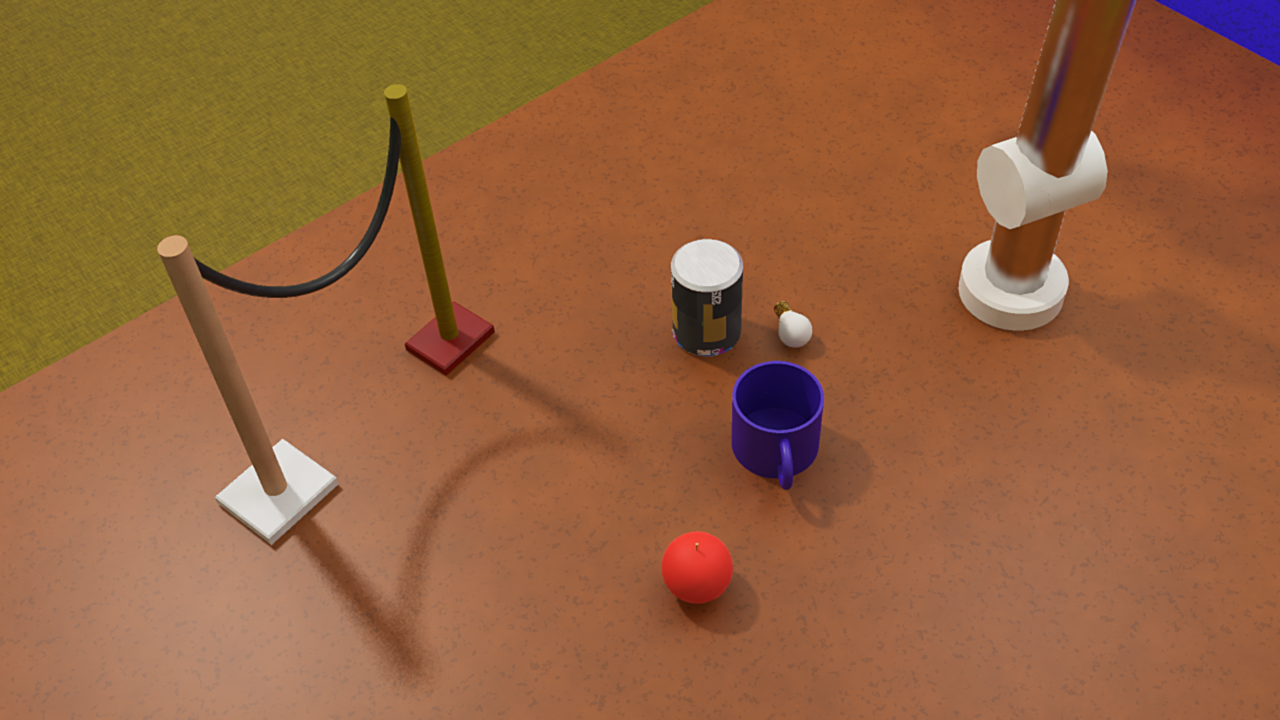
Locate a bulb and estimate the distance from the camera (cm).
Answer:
(792, 326), 142.9 cm

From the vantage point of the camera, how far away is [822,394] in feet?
4.32

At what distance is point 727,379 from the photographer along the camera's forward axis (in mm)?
1429

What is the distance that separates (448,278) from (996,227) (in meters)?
0.60

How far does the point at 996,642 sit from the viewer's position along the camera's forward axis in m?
1.22

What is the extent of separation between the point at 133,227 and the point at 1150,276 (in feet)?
6.39

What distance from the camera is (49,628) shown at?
126.8 cm

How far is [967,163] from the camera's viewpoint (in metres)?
1.63

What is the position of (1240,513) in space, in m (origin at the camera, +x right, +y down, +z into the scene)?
(0.576, 0.147, 1.301)

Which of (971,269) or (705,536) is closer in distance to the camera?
(705,536)

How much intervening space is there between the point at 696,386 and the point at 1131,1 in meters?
0.56

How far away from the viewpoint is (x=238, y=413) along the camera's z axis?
4.049ft

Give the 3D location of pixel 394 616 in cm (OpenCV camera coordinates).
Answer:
(-22.9, 23.9, 126.3)

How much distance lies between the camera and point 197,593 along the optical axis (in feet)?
4.22

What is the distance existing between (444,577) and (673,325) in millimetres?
367

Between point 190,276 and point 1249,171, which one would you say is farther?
point 1249,171

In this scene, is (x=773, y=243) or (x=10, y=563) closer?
(x=10, y=563)

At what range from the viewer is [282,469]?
4.453 ft
